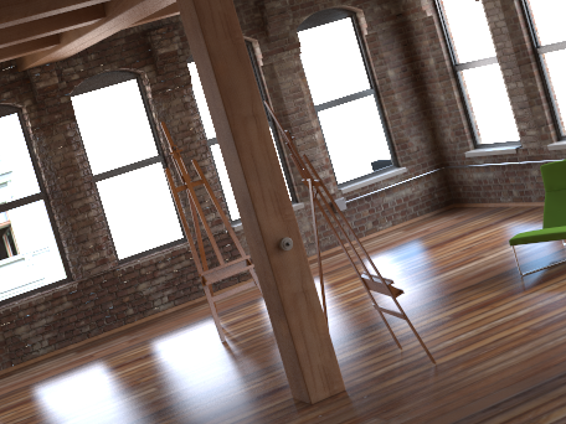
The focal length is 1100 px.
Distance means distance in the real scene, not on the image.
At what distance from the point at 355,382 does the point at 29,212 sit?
5.22 metres

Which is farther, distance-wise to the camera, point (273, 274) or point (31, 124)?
point (31, 124)

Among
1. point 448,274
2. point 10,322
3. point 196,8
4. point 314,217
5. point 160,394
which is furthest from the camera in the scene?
point 10,322

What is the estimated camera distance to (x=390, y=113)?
548 inches

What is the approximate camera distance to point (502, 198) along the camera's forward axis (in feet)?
43.8

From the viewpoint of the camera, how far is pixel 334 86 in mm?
13709

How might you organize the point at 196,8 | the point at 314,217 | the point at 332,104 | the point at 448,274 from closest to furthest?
the point at 196,8, the point at 314,217, the point at 448,274, the point at 332,104

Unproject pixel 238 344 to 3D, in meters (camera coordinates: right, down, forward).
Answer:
(-0.41, 1.21, 10.19)

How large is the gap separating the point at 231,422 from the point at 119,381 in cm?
232

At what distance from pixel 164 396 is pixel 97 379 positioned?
139 cm

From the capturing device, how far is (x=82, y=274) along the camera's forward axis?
12114 millimetres

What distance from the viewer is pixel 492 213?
13.1 metres

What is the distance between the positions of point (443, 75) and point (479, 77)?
53 cm

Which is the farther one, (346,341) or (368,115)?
(368,115)

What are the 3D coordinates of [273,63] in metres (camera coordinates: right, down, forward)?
(-0.11, -1.77, 13.15)

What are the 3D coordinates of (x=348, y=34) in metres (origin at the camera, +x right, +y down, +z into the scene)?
(0.81, -2.22, 13.80)

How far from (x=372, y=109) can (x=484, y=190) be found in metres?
1.67

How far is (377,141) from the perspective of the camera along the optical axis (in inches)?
549

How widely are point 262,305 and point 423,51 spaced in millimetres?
4164

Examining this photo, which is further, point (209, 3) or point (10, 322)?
point (10, 322)

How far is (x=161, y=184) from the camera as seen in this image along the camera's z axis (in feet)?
41.6

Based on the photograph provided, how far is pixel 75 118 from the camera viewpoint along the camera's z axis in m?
12.0

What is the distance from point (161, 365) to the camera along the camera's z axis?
10185mm
